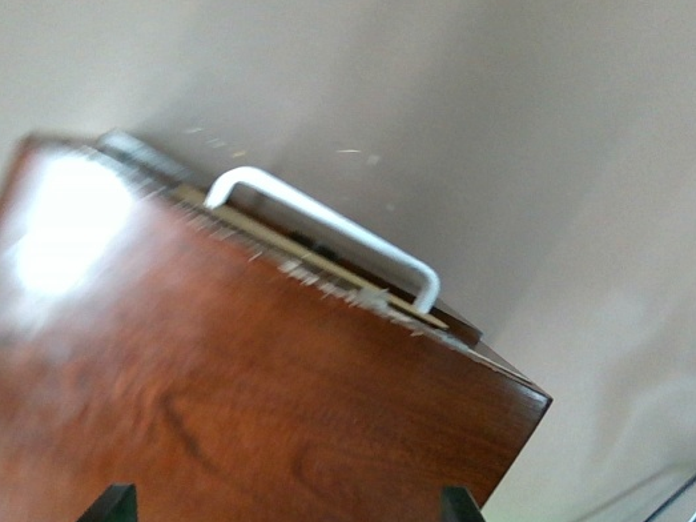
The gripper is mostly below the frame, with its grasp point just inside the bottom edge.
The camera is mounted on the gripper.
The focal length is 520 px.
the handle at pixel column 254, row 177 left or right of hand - left
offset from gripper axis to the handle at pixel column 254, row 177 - 32mm to the left and 127mm up
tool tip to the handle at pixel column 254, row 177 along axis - 170mm
